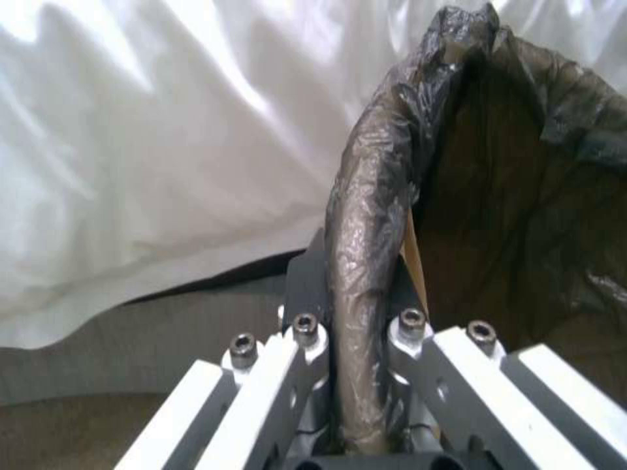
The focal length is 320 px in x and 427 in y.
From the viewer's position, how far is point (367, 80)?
0.934ft

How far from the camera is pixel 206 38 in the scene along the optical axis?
8.99 inches

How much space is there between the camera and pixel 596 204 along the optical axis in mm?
170

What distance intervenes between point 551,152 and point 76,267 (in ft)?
1.17

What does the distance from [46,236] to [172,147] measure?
11.3 centimetres

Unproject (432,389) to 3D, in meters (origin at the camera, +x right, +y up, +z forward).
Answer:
(0.032, -0.031, 0.086)

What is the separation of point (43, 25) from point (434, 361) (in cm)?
26.0

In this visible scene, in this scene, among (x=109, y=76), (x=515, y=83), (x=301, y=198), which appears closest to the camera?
(x=515, y=83)

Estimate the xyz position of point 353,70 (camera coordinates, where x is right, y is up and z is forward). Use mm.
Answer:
(34, 108, 275)

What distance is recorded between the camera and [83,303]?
1.002 feet

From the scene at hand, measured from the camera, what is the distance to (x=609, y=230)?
0.17 meters

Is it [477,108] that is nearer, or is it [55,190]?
[477,108]

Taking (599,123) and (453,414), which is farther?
(599,123)

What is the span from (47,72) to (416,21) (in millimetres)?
283

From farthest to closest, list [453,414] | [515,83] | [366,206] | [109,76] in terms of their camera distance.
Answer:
[109,76] > [515,83] > [366,206] > [453,414]

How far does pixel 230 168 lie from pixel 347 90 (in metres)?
0.11

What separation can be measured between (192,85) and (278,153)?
0.08m

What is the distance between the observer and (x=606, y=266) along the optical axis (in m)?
0.18

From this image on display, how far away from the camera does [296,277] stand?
11.8 centimetres

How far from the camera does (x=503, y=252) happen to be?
19.6cm

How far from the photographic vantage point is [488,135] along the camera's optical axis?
163mm

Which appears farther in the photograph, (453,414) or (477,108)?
(477,108)

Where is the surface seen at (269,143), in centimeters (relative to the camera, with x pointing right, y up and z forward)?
(-3.8, 6.0, 27.6)
